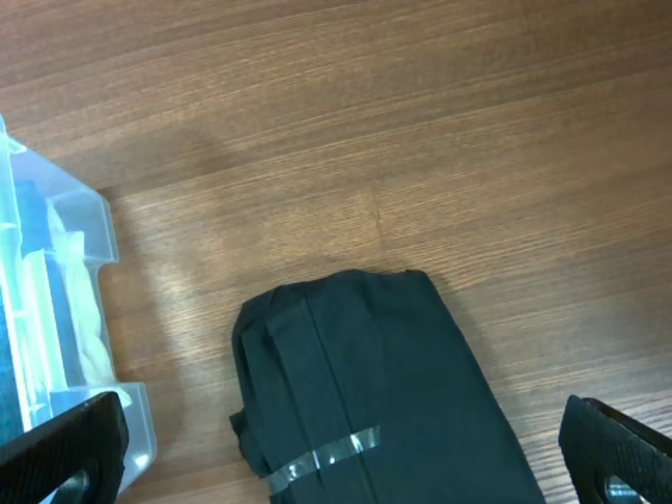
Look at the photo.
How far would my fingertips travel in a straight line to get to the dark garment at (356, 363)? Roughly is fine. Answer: 22 cm
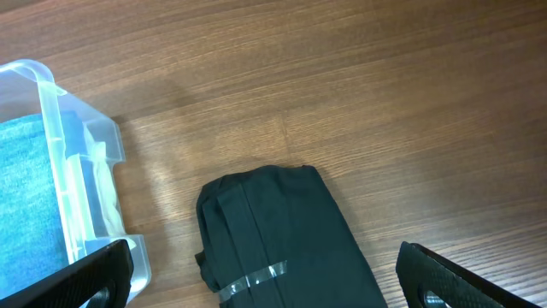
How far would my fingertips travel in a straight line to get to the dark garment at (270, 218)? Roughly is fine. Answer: 22 cm
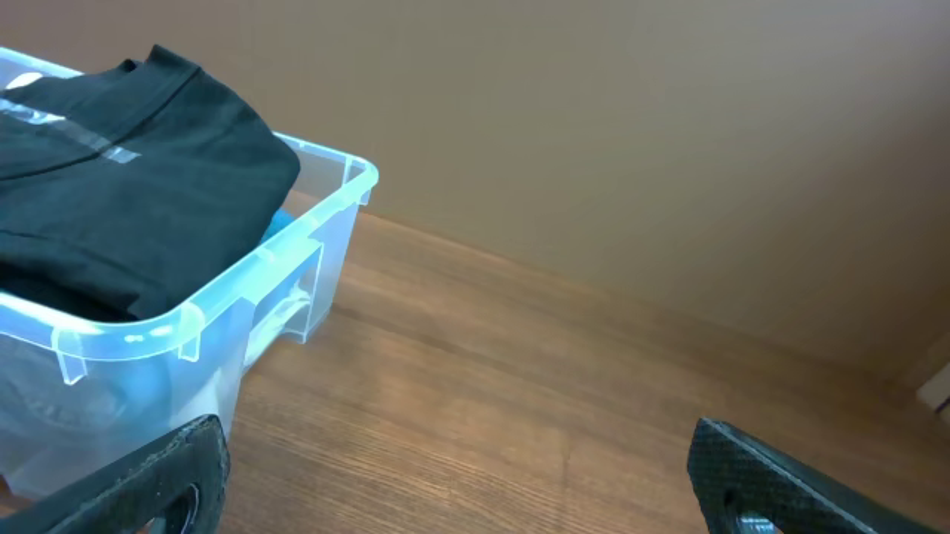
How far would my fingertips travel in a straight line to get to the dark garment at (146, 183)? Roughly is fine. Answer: 27 cm
